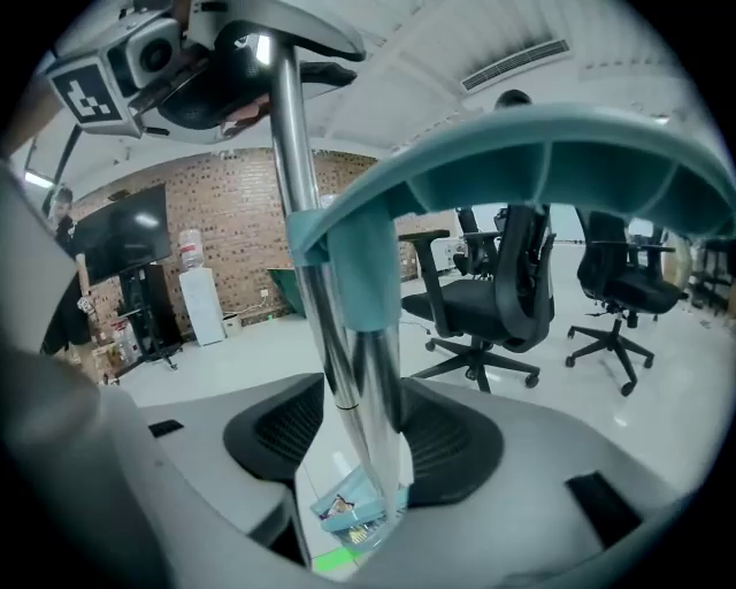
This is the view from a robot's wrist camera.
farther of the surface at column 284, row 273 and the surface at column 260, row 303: surface at column 260, row 303
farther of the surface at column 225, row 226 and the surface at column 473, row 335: surface at column 225, row 226
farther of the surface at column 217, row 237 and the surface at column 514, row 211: surface at column 217, row 237
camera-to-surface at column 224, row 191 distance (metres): 1.69
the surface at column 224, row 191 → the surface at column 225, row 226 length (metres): 0.47
